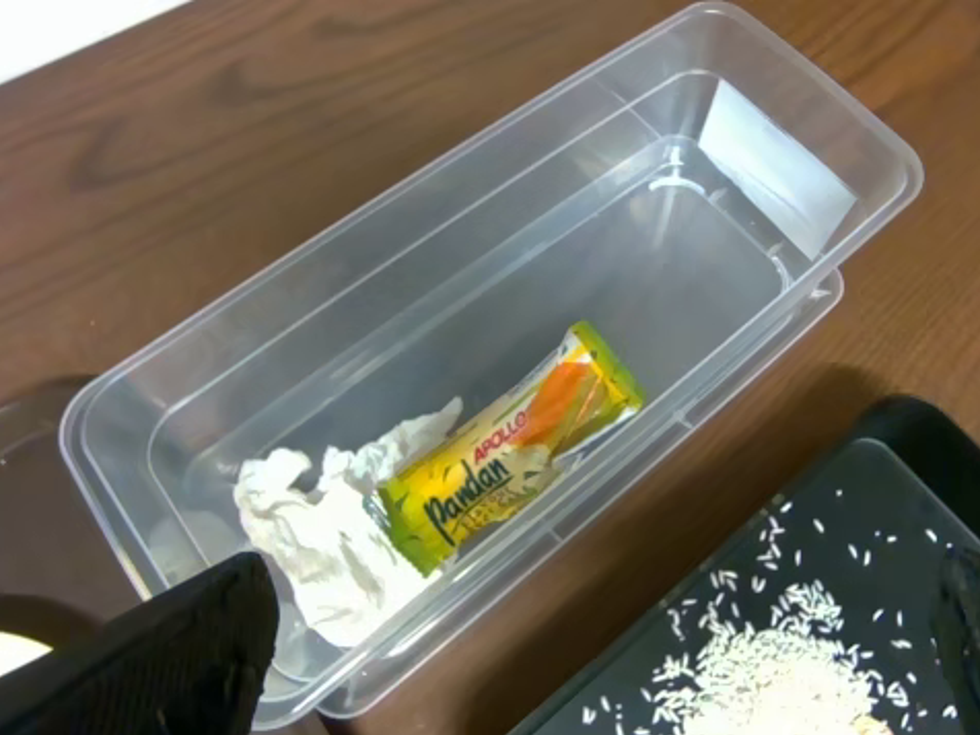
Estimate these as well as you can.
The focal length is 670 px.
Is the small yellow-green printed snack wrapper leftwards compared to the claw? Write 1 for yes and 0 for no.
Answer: 1
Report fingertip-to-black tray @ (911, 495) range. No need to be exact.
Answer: About 11 inches
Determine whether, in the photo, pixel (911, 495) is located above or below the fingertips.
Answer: Above
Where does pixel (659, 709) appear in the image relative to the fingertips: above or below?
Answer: Below
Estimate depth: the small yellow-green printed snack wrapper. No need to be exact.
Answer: About 12 inches
